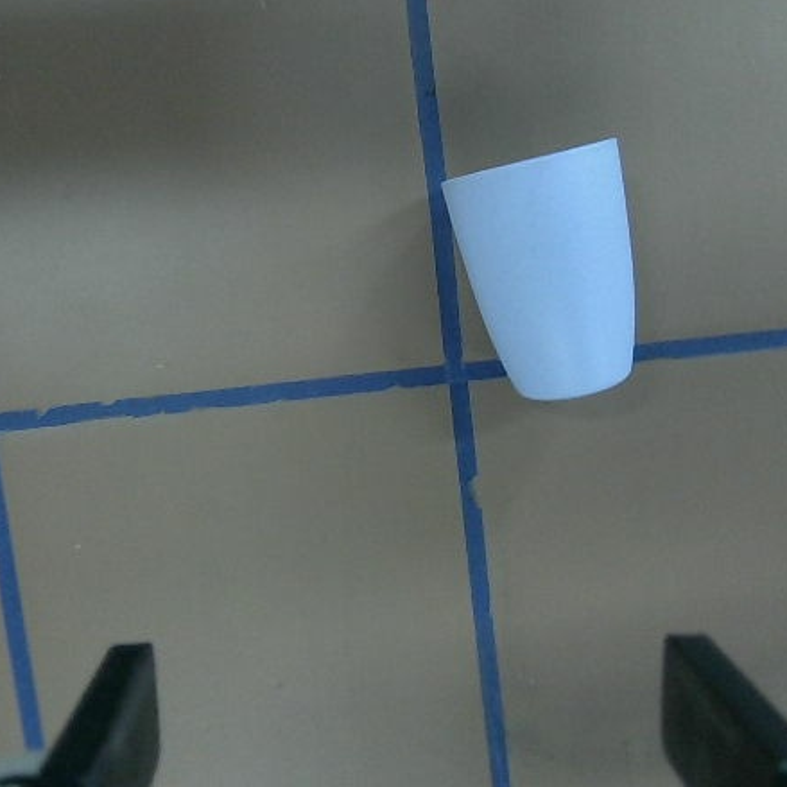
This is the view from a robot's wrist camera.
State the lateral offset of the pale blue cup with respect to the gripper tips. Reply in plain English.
Taken left-right from the claw, the pale blue cup is located 6.8 cm to the right.

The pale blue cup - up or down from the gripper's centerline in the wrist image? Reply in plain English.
In the camera picture, the jaws need to travel toward the pale blue cup by going up.

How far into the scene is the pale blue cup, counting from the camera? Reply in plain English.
Along the camera's viewing axis, the pale blue cup is 34.4 cm out.

